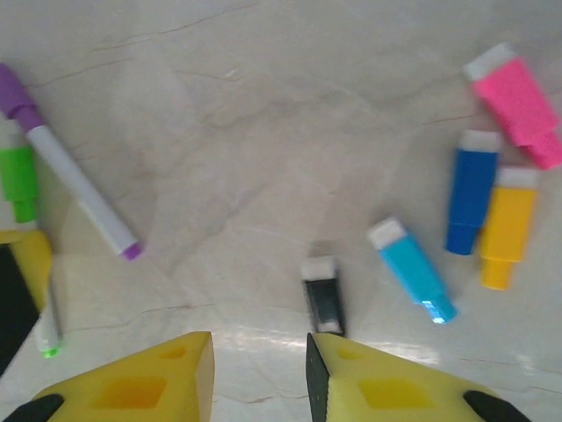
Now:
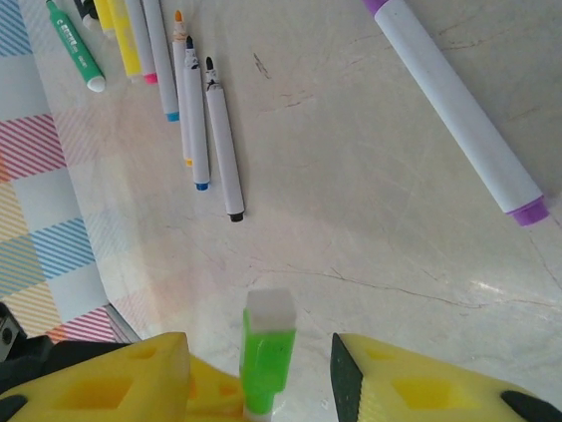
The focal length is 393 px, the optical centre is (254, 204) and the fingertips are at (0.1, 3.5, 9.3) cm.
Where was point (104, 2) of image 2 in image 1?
out of view
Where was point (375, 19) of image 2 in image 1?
[26, 137]
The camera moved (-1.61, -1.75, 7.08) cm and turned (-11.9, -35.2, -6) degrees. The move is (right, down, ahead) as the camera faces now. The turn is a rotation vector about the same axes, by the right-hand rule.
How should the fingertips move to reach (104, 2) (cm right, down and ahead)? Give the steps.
Same point in image 1: out of view, so can't triangulate
Estimated depth ≈ 25.8 cm
Right of the camera ≈ -10.0 cm
Down from the camera ≈ -13.4 cm
Offset = (right, down, depth) - fingertips = (-10.0, -13.4, 25.8) - (0.1, 3.5, 9.3) = (-10.1, -16.9, 16.5) cm
Between the fingers? no
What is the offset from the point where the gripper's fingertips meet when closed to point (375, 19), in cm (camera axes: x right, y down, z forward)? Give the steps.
Same point in image 1: (26, 137)
Lens distortion: small
Corrected for the turn = (26, 137) rotated by (11.9, 35.2, 6) degrees = (296, 52)
Shift in x = 296 - 375 = -79 px
Pixels from centre = 296 - 254 = 42 px
Depth = (focal length * move right - pixels from centre * move ahead) / shift = (393 * (-1.61) - 42 * 7.08) / (-79) = (-632.73 - 297.36) / (-79) = -930.09 / (-79) = 11.8 cm
Right of the camera = (x - centre x) * depth / focal length = (375 - 254) * 11.8 / 393 = 3.6 cm
Down from the camera = (y - centre y) * depth / focal length = (19 - 204) * 11.8 / 393 = -5.6 cm
Offset = (right, down, depth) - fingertips = (3.6, -5.6, 11.8) - (0.1, 3.5, 9.3) = (3.5, -9.1, 2.5) cm
Between the fingers? no
